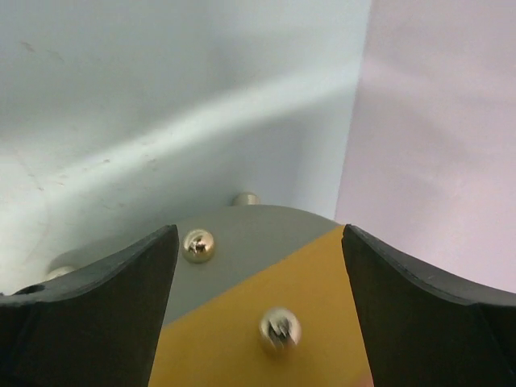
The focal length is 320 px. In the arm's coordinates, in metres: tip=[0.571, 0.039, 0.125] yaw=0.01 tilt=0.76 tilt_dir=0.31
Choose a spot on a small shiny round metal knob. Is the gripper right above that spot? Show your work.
Small shiny round metal knob: pixel (197, 246)
Spot straight below the gripper: (153, 146)
Error right in the image: about -0.010 m (as if seen from straight overhead; perspective puts the point's pixel right of the landing spot)
Error up in the image: about -0.043 m
Image right, in the arm's axes = (cos(yaw), sin(yaw)) = (cos(0.01), sin(0.01)) = (1.000, 0.010)
Image up, in the arm's axes = (-sin(yaw), cos(yaw)) = (-0.010, 1.000)
Move = error right * image right + error up * image up = -0.010 * (1.000, 0.010) + (-0.043) * (-0.010, 1.000) = (-0.010, -0.043) m
Target = tip + move = (0.571, 0.039) + (-0.010, -0.043) = (0.561, -0.004) m
Distance to move = sqrt((-0.010)^2 + (-0.043)^2) = 0.044 m
Lined up (within 0.02 m)? 0.044 >= 0.02, so no
